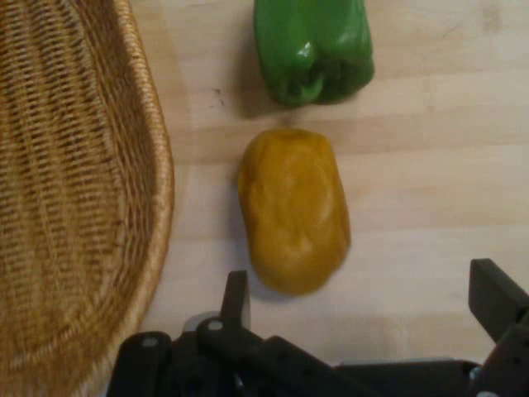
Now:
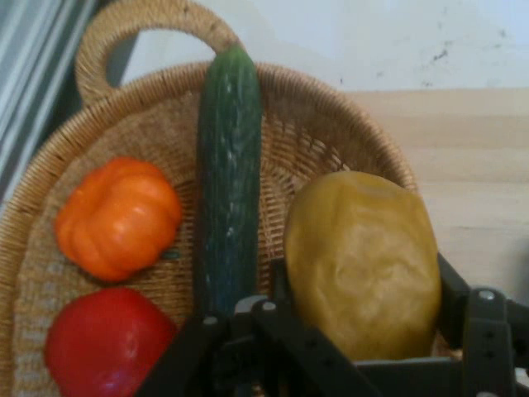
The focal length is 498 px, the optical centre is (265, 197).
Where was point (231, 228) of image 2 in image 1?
out of view
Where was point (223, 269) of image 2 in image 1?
out of view
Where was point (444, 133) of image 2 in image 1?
out of view
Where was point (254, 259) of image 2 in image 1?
out of view
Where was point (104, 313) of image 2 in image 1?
out of view
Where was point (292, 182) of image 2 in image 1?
out of view
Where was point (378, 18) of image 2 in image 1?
out of view
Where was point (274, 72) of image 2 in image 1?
out of view
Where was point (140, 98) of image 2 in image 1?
out of view
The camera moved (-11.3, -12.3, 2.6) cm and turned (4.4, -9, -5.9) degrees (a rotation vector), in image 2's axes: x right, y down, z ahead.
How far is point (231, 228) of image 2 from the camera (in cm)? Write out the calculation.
Match in image 1: out of view, so can't triangulate
Depth: about 28.7 cm
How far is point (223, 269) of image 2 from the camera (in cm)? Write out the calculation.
Match in image 1: out of view, so can't triangulate
Depth: about 28.4 cm
